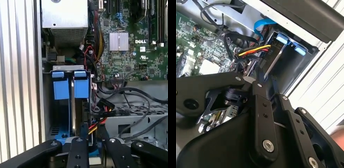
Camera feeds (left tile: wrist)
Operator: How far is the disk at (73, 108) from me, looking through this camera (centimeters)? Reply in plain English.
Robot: The disk at (73, 108) appears at a camera distance of 23.3cm.
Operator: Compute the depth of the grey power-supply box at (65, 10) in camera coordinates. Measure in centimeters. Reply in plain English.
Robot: The range from the camera to the grey power-supply box at (65, 10) is 20.7cm.
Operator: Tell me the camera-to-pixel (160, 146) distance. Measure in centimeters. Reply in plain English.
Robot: Pixel (160, 146) appears at a camera distance of 27.5cm.
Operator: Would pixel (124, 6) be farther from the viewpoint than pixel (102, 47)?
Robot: yes
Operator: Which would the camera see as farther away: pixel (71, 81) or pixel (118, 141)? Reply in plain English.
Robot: Between pixel (71, 81) and pixel (118, 141), the object deeper in the scene is pixel (71, 81).
